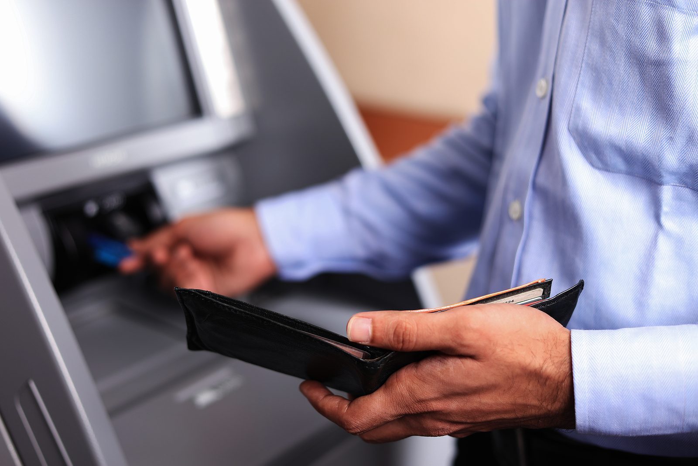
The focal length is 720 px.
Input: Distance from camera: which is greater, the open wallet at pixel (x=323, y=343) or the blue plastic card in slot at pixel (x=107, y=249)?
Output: blue plastic card in slot
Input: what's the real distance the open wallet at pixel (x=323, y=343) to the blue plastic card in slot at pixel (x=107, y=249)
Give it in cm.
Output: 34.7
